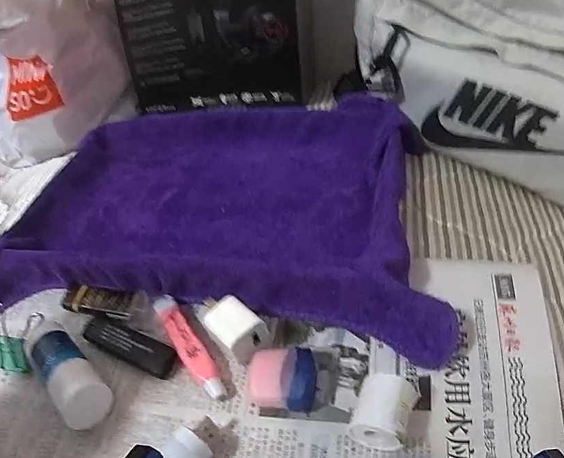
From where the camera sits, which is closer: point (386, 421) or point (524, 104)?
point (386, 421)

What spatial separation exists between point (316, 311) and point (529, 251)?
17.2cm

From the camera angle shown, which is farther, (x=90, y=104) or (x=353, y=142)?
(x=90, y=104)

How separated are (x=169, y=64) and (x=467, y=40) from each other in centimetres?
32.6

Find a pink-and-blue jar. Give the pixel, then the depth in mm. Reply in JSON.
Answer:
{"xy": [283, 377], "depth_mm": 214}

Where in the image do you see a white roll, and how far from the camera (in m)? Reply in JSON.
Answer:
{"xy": [383, 406], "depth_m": 0.195}

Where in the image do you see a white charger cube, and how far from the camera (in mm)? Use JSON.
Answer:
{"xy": [235, 326], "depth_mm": 235}

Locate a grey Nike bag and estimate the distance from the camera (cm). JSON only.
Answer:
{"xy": [559, 95], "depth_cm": 26.5}

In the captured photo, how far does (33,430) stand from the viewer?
22.6 centimetres

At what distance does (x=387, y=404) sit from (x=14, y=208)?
476mm

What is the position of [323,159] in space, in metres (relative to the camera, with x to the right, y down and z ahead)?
(0.036, -0.064, 0.383)

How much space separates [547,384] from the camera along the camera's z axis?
19.6cm

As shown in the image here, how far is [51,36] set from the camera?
38.2 centimetres

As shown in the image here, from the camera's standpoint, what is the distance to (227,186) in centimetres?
37.4

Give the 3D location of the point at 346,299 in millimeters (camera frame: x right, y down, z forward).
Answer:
(37, 41, 240)

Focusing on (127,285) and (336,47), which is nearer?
(127,285)

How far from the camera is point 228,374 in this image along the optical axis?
9.45 inches

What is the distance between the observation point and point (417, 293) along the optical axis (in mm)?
223

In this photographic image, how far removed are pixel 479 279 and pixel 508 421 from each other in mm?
101

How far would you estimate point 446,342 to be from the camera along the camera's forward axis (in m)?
0.21

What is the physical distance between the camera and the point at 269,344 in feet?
0.83
